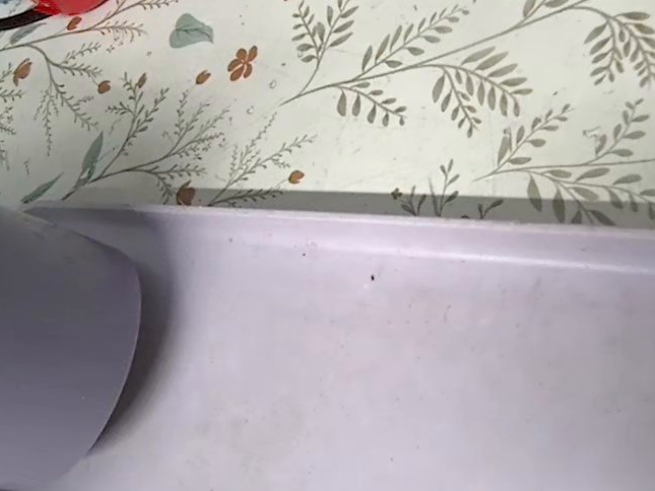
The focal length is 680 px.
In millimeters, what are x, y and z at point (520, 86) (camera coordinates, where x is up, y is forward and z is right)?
(52, 225, 67)

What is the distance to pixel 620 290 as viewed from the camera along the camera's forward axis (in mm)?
185

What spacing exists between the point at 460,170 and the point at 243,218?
0.282ft

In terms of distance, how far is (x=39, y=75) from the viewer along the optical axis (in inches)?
15.94

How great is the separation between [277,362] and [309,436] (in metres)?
0.028

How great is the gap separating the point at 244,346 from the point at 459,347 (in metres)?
0.085

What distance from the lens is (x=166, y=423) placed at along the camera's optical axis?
27.0cm

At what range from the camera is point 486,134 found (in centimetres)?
22.8

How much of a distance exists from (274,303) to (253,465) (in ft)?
0.167

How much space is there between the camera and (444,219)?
0.702 ft

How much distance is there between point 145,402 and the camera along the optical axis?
0.279m

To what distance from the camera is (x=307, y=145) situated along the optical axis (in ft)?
0.901

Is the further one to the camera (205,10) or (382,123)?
(205,10)

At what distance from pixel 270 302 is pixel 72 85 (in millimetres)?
197

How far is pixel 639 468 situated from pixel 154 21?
29.9 cm

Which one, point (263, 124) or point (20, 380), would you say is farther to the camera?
point (263, 124)

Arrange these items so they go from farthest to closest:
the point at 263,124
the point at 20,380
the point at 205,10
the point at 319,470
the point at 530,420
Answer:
the point at 205,10 → the point at 263,124 → the point at 20,380 → the point at 319,470 → the point at 530,420

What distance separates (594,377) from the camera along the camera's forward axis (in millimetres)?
184

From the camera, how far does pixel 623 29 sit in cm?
20.8

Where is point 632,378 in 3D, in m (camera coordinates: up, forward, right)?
(-0.034, 0.178, 0.083)

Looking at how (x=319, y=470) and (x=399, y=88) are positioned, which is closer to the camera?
(x=319, y=470)

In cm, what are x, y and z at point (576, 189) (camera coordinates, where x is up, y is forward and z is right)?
(1.7, 20.4, 7.8)

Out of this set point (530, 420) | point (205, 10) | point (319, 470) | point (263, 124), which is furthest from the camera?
point (205, 10)
